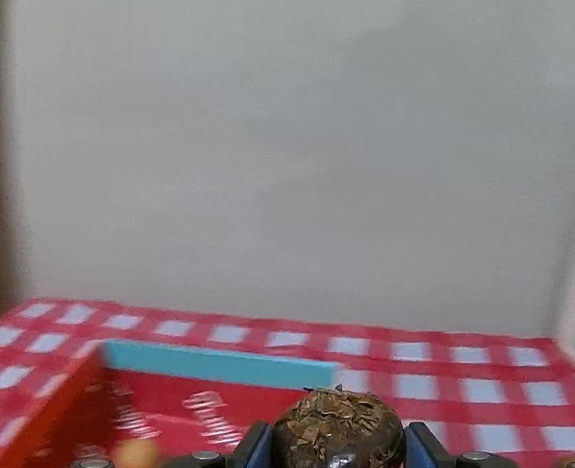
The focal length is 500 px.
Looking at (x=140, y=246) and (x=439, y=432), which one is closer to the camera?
(x=439, y=432)

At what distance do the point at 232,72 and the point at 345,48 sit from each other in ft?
0.37

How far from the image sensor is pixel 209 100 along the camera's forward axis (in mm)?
500

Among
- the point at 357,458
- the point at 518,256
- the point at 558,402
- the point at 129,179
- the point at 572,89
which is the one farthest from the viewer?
the point at 129,179

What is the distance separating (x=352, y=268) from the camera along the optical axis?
519 mm

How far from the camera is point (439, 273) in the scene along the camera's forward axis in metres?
0.50

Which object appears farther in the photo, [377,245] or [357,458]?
[377,245]

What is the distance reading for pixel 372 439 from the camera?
12.1 cm

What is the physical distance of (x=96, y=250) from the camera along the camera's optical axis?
56.4 centimetres

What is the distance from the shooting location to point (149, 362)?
324 millimetres

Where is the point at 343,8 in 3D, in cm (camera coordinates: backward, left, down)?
(-45.6, -4.9, -22.1)

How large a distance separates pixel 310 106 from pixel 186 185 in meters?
0.15

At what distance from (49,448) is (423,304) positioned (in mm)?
392

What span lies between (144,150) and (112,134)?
0.04m

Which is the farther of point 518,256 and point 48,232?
point 48,232

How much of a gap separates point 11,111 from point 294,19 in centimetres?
35.0

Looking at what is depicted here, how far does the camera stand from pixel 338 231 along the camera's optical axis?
512 mm

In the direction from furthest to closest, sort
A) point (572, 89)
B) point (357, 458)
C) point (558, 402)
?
1. point (572, 89)
2. point (558, 402)
3. point (357, 458)

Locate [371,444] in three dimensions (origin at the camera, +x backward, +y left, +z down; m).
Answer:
(-0.120, -0.021, 0.053)

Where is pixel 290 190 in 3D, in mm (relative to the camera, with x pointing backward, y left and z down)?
(-510, -2, -44)

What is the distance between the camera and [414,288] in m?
0.51

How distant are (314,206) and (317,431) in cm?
39.5

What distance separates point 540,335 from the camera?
49.8 centimetres
